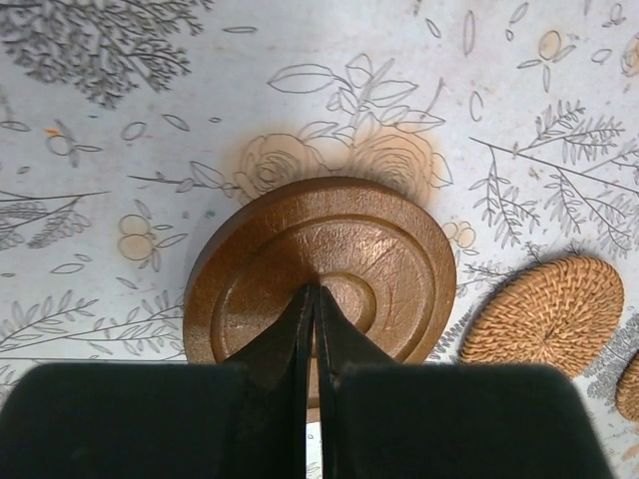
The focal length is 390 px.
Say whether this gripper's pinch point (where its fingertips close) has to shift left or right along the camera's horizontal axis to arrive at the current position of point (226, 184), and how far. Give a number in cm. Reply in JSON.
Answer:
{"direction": "left", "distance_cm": 2.7}

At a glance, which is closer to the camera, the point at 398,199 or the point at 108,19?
the point at 108,19

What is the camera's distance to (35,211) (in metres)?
0.113

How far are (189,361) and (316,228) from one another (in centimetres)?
6.7

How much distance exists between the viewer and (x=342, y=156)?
133 mm

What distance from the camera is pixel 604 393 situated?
10.42 inches

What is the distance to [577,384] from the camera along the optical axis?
249mm

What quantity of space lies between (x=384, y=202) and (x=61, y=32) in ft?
0.334

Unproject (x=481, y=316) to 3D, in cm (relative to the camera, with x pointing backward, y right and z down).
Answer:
(-18.5, 7.6, 3.4)

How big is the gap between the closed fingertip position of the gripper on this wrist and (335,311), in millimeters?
37

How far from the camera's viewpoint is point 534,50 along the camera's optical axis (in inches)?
5.37

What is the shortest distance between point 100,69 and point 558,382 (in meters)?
0.121

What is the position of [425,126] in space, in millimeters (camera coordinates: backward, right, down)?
(-137, 37, -42)

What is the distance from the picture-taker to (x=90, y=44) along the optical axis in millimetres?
99

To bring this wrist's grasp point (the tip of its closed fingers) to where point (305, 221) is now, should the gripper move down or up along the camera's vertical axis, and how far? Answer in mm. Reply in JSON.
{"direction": "up", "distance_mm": 26}

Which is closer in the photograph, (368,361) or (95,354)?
(368,361)

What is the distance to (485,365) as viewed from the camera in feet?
0.115

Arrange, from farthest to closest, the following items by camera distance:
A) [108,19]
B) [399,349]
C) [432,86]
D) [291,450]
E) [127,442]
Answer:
[399,349]
[432,86]
[108,19]
[291,450]
[127,442]

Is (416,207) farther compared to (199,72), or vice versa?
(416,207)

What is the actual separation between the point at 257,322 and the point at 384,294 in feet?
0.163

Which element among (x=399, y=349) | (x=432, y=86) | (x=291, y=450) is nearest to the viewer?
(x=291, y=450)

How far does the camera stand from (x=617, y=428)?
296mm

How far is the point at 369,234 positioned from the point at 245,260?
0.044 metres

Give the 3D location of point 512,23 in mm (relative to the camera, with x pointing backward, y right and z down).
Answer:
(-130, 64, -75)

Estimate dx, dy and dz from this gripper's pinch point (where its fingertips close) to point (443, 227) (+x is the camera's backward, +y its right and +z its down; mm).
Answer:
(-10, 54, -26)

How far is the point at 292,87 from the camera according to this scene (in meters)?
0.118

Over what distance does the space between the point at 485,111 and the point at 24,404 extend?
0.498 feet
